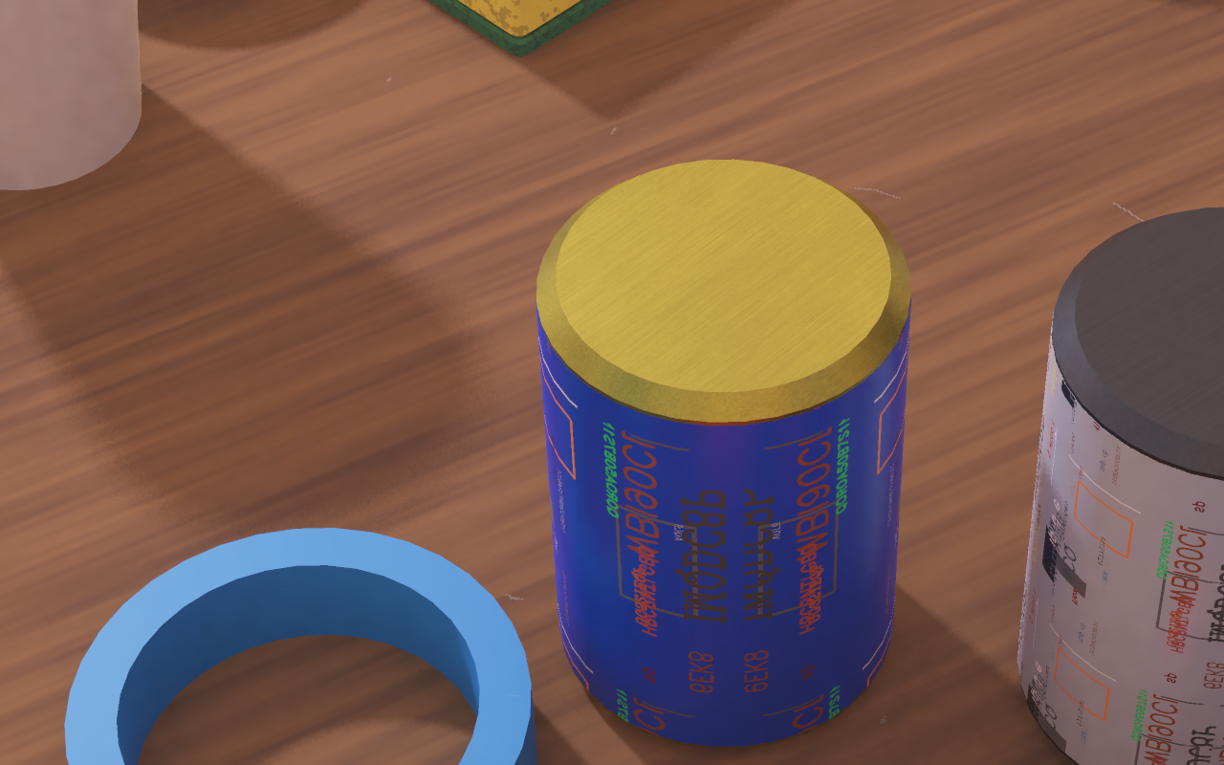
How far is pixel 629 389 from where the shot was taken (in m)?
0.565

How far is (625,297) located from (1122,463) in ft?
0.330

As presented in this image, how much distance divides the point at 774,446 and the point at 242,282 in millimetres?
220

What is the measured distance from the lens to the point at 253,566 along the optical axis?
64.8cm

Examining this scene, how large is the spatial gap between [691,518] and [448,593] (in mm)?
80

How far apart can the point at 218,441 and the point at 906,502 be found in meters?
0.164

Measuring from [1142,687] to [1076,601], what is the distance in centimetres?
2.2

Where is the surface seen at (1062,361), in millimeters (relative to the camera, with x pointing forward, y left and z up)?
(568, -86, 4)

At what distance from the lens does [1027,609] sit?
2.056 ft

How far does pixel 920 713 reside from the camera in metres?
0.644

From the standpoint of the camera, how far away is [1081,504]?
0.578m

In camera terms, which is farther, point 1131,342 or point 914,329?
point 914,329

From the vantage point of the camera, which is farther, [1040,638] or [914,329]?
[914,329]

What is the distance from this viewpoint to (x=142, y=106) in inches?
31.24

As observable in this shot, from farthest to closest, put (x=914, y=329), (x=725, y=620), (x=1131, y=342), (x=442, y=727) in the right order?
1. (x=914, y=329)
2. (x=442, y=727)
3. (x=725, y=620)
4. (x=1131, y=342)

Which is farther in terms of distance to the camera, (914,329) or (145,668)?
(914,329)

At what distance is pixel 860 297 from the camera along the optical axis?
0.577m

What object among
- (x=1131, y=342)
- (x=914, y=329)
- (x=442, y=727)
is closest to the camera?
(x=1131, y=342)

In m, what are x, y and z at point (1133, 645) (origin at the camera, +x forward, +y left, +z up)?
(0.590, -0.104, -0.052)

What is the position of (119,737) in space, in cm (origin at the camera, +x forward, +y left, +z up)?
(62.0, 10.3, -7.4)

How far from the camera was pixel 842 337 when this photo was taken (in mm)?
570

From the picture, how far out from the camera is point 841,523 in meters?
0.593

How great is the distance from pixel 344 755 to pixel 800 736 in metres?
0.099
